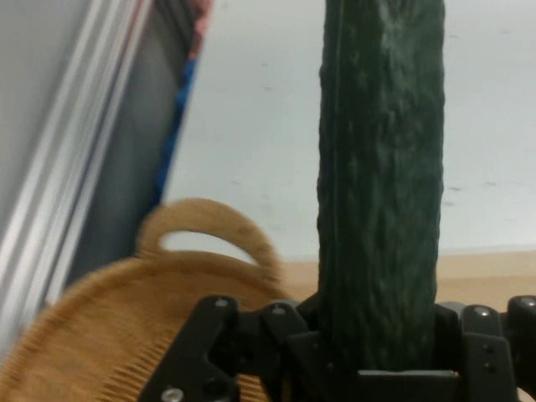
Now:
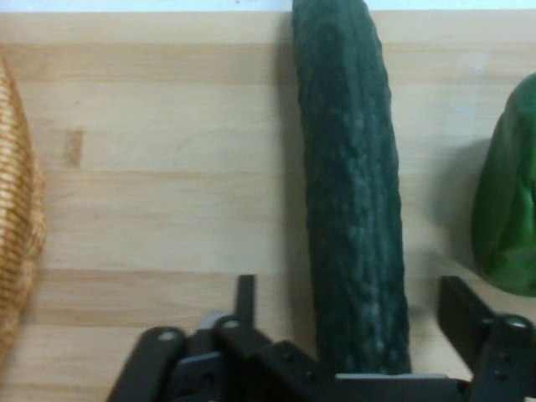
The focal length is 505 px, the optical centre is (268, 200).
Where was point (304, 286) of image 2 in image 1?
out of view
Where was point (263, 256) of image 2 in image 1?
out of view
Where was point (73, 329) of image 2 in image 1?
out of view
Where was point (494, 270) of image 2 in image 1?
out of view
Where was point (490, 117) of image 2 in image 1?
out of view
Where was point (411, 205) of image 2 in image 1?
out of view
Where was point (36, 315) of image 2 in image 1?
out of view
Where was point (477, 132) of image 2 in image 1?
out of view
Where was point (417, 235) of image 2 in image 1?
out of view
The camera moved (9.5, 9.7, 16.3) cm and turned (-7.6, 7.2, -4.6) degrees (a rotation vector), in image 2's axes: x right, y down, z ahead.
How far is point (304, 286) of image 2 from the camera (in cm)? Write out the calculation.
Match in image 1: out of view, so can't triangulate
Depth ≈ 21.9 cm
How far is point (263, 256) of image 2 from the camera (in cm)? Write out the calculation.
Match in image 1: out of view, so can't triangulate
Depth ≈ 22.4 cm
